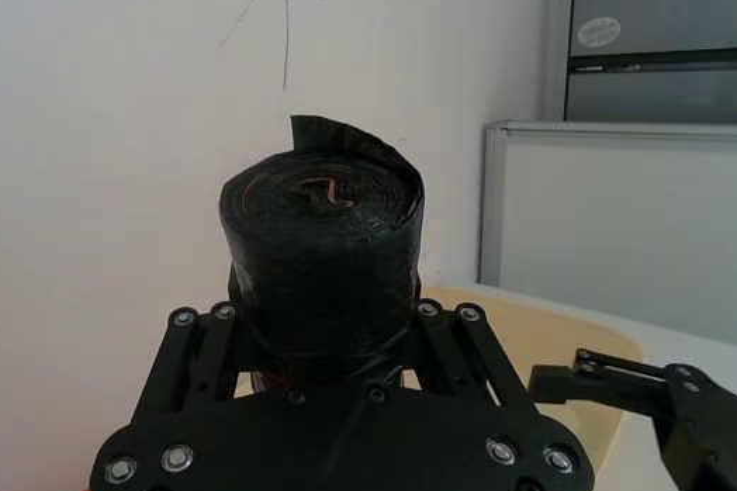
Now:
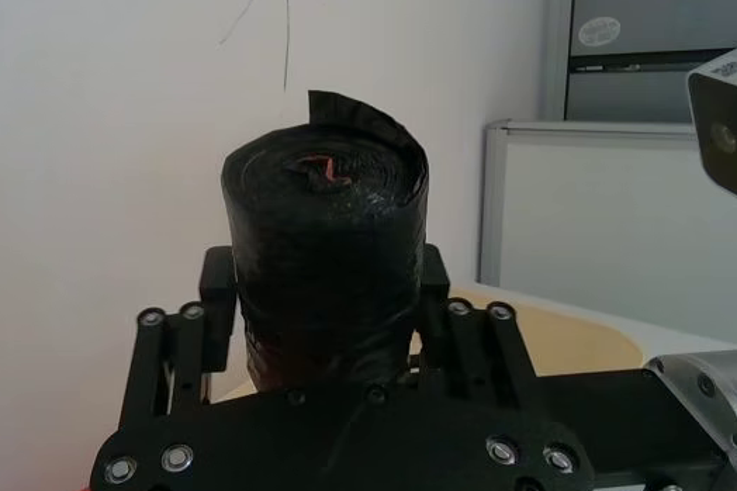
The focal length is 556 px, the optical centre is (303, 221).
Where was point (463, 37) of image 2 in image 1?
[462, 37]
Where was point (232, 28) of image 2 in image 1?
[232, 30]
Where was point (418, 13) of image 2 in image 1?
[417, 14]
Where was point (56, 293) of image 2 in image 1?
[57, 294]
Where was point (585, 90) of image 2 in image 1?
[585, 90]
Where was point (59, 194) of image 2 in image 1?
[59, 196]
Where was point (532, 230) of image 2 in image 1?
[532, 230]
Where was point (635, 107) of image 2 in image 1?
[634, 107]
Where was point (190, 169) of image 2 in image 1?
[190, 170]
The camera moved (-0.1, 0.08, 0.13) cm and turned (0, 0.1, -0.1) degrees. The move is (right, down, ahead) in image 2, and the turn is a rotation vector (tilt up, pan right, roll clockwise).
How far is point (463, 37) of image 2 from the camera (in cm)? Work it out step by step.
Same point in image 1: (462, 37)
Lens distortion: small
Without the rotation = (462, 37) rotated by (0, -0.1, 0.1) degrees = (461, 37)
Disparity in x = 461 − 463 = -2 px, too small to triangulate
Depth by eye ≈ 69.2 cm
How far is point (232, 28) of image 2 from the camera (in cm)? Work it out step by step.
Same point in image 1: (232, 30)
Lens distortion: small
Without the rotation = (232, 30) rotated by (0, -0.1, 0.1) degrees = (231, 30)
Disparity in y = 30 − 28 = 2 px, too small to triangulate
Depth by eye ≈ 43.4 cm
